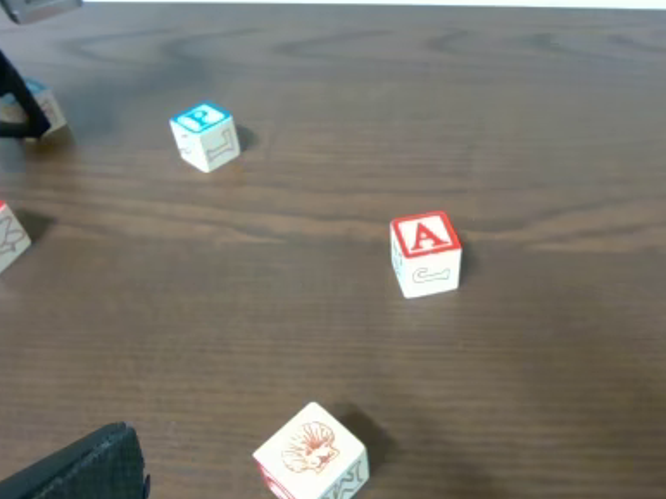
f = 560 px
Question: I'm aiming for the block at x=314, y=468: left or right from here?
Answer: Left

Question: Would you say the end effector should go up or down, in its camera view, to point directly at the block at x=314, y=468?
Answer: Down

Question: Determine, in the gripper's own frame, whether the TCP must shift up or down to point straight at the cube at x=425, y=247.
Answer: Down

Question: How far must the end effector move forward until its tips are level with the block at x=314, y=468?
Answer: 0.079 metres

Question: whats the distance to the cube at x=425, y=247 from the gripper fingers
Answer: 0.188 metres

